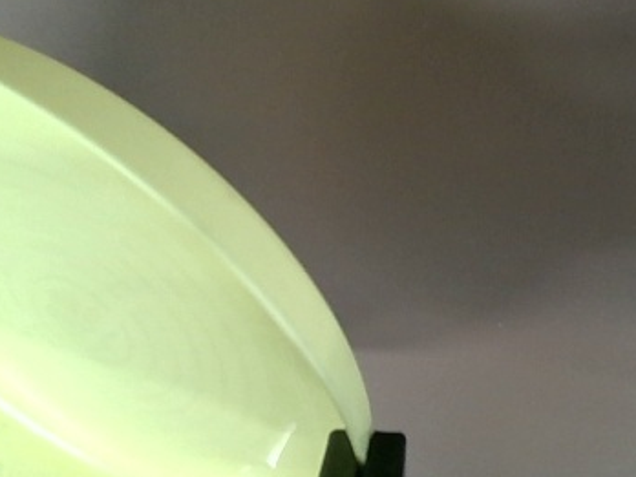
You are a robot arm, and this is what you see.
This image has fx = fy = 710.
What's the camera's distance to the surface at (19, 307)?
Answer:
8.0 in
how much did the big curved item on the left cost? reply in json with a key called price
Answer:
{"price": "can't tell from the photo"}
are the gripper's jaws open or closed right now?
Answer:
they're nearly closed, pinching the rim of the dish.
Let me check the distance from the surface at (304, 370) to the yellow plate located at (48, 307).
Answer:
2.9 in
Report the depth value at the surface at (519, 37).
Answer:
8.3 in
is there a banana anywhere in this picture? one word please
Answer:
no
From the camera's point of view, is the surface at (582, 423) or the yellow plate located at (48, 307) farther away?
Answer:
the surface at (582, 423)
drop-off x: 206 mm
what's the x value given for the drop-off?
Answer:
the drop-off x is 206 mm.
